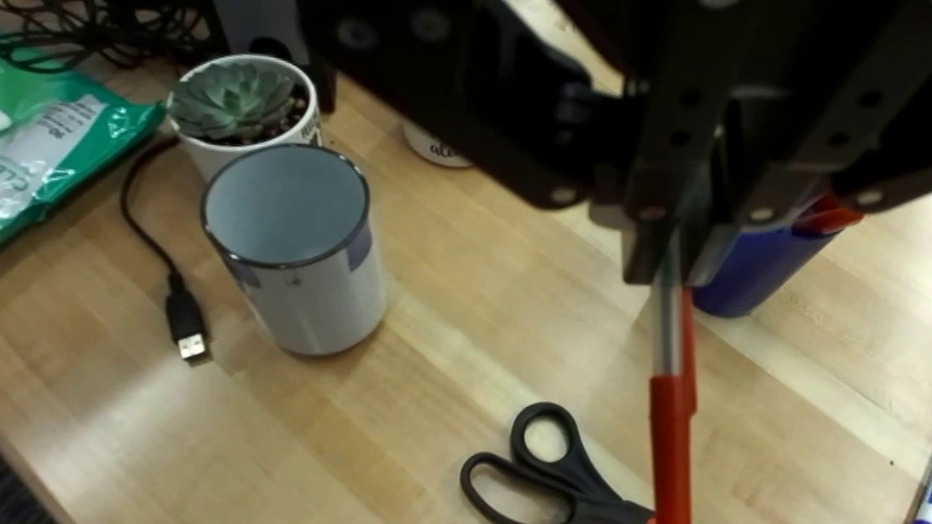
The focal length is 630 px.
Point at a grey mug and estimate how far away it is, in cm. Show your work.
Position in the image: (321, 289)
Edges: (252, 153), (365, 337)
Span in pixels = sqrt((365 - 252)^2 + (337 - 153)^2) = 216 px
True span ≈ 11.7 cm
Depth = focal length * true span / span in pixels = 630 * 11.7 / 216 = 34.1 cm
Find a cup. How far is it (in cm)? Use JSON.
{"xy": [743, 278], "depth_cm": 37.8}
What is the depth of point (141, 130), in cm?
42.6
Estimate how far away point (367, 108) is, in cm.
48.6
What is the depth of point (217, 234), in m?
0.295
